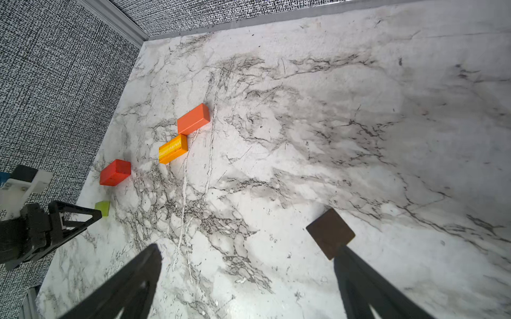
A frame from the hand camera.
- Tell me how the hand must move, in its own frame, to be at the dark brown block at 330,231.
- Go 76 millimetres right, 45 millimetres down and 52 millimetres forward.
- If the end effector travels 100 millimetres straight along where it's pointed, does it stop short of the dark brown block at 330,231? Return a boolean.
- false
